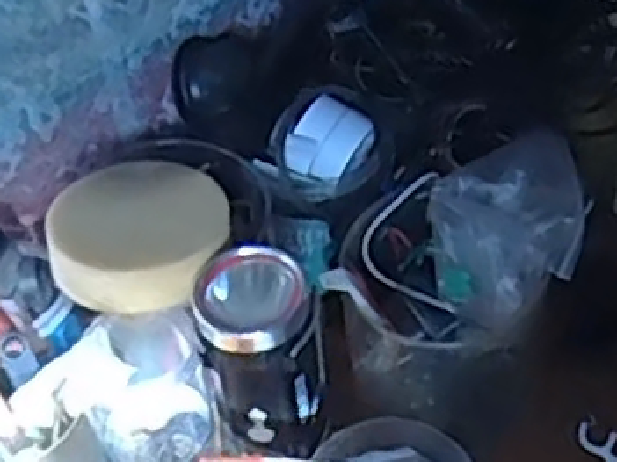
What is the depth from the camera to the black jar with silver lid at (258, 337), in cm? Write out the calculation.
Opposite edges: (249, 245), (268, 452)
Real span across the line of sight ≈ 11.7 cm
Span in pixels = √((268 − 249)² + (452 − 245)²) = 208 px
Focal length ≈ 1060 px
Depth = focal length × real span / span in pixels = 1060 × 11.7 / 208 = 59.6 cm
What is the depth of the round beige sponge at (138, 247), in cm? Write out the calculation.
Opposite edges: (44, 230), (230, 230)
Real span across the line of sight ≈ 10.6 cm
Span in pixels = 230 − 44 = 186 px
Depth = focal length × real span / span in pixels = 1060 × 10.6 / 186 = 60.4 cm
